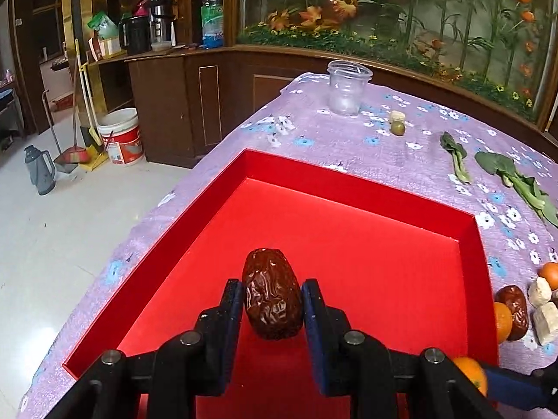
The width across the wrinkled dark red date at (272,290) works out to 0.9 in.
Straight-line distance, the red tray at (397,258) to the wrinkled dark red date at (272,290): 5.5 in.
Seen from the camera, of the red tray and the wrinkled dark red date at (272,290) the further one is the red tray.
